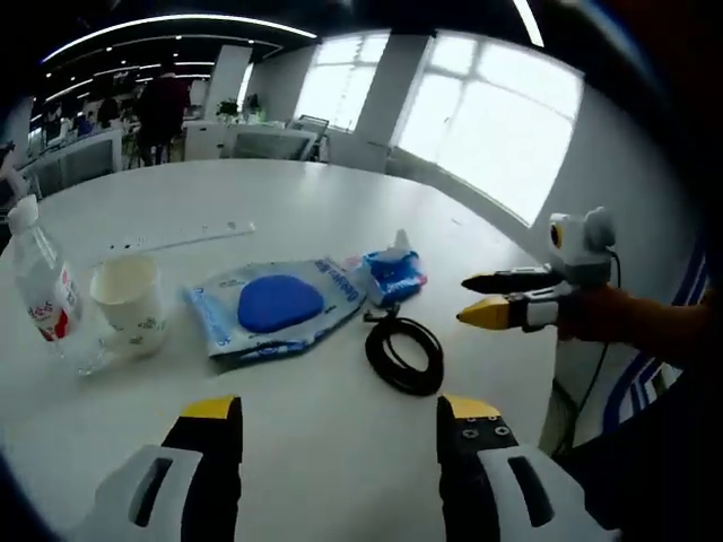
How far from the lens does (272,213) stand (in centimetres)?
44.1

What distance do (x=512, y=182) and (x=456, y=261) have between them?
1945mm

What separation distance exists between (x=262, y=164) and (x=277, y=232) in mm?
463

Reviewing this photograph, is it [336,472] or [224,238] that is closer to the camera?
[336,472]

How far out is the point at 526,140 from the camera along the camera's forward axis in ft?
4.728

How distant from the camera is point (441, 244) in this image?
55.6 cm

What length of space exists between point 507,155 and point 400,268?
2227mm

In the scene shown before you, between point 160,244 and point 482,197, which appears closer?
point 160,244

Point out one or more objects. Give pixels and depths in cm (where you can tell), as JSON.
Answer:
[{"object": "coiled black cable", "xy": [406, 352]}, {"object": "clear water bottle", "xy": [45, 291]}, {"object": "blue tissue pack", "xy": [395, 273], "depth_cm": 37.8}, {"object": "paper cup", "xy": [128, 305]}]

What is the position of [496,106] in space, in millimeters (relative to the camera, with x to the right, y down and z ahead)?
(1416, -1756, 1519)

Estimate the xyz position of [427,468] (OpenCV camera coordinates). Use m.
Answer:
(0.074, 0.178, 0.176)

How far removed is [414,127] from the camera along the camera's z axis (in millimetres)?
2309

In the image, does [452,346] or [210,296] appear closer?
[210,296]

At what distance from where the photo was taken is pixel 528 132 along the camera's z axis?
1400 mm

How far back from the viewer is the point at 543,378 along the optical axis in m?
0.301

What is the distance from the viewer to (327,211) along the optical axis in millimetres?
510

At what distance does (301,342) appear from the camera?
24.6 cm

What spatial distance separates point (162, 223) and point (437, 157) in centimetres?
263.4
